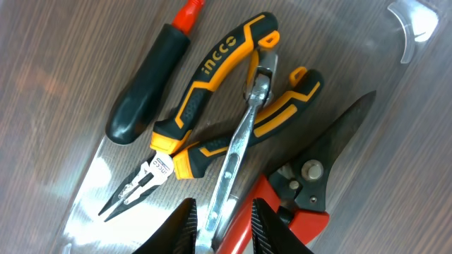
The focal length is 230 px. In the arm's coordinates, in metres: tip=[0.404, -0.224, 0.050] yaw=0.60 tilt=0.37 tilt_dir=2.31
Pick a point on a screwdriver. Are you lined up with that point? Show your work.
Screwdriver: pixel (134, 110)
Where the gripper would land: (228, 179)
Error right in the picture ≈ -0.052 m
Error up in the picture ≈ 0.041 m
Picture right, in the arm's axes = (cos(yaw), sin(yaw)) = (cos(0.60), sin(0.60)) = (0.825, 0.565)
Picture up, in the arm's axes = (-sin(yaw), cos(yaw)) = (-0.565, 0.825)
Move = error right × picture right + error up × picture up = -0.052 × (0.825, 0.565) + 0.041 × (-0.565, 0.825) = (-0.066, 0.004) m
Goal = tip + move = (0.404, -0.224) + (-0.066, 0.004) = (0.338, -0.220) m
Length of the move = √((-0.066)² + 0.004²) = 0.066 m
Lined up (within 0.02 m)? 0.066 ≥ 0.02, so no
